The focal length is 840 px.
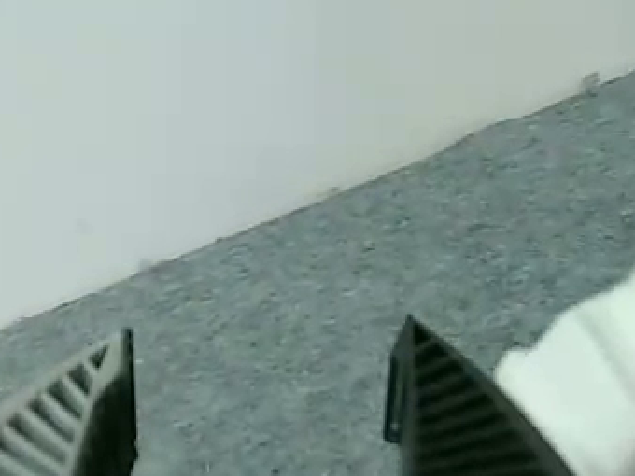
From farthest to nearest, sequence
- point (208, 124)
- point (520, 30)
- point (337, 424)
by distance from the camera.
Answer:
1. point (520, 30)
2. point (208, 124)
3. point (337, 424)

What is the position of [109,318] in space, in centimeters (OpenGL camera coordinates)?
(-11.2, -4.3, -44.6)

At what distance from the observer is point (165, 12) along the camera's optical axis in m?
0.44

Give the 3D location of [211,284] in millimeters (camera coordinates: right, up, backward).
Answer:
(-57, -25, -451)

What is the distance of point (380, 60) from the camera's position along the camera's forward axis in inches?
19.68

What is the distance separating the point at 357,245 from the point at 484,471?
1.167ft

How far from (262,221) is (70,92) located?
0.14 metres

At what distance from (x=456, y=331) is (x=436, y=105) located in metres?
0.20

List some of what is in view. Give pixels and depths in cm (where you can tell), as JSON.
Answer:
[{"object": "held plug", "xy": [628, 361]}, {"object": "pale wall", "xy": [96, 0], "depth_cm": 42.1}]

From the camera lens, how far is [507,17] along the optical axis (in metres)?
0.52

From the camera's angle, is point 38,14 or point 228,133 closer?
point 38,14

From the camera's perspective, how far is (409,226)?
0.46 meters

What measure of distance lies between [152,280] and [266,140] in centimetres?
10.4

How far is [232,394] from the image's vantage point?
364 millimetres

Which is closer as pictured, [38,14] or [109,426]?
[109,426]

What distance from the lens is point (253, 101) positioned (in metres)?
0.48

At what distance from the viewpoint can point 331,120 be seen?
501 mm

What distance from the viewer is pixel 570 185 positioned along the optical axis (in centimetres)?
45.6
